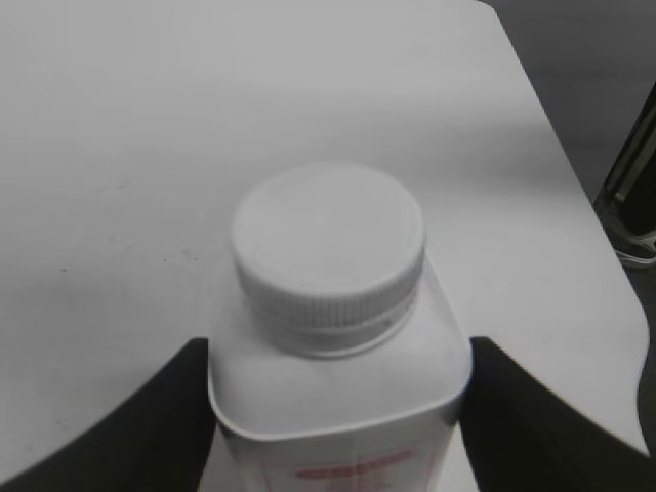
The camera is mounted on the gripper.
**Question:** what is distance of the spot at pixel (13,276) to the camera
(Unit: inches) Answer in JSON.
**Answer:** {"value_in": 8.2}

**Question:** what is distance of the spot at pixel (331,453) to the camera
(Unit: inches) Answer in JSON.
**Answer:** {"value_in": 4.1}

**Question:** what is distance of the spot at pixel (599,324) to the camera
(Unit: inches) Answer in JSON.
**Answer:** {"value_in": 7.5}

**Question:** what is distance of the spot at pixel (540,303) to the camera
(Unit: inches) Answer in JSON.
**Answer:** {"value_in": 7.8}

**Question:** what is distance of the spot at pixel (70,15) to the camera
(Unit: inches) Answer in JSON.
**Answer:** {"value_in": 14.9}

